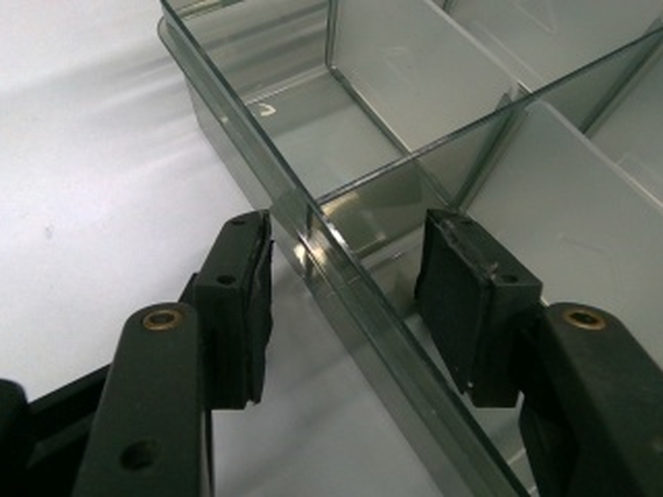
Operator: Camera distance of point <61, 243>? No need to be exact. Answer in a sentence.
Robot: From the viewpoint of this photo, point <61, 243> is 0.11 metres away.
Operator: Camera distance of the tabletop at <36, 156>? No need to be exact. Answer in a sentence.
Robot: From the viewpoint of this photo, the tabletop at <36, 156> is 0.13 metres away.
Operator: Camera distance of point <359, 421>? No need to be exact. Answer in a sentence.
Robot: From the viewpoint of this photo, point <359, 421> is 0.10 metres away.
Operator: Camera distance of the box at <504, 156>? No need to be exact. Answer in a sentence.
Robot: From the viewpoint of this photo, the box at <504, 156> is 0.10 metres away.
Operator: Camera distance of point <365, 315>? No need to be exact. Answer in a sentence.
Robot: From the viewpoint of this photo, point <365, 315> is 0.07 metres away.
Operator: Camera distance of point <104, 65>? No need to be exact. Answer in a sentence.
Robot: From the viewpoint of this photo, point <104, 65> is 0.14 metres away.
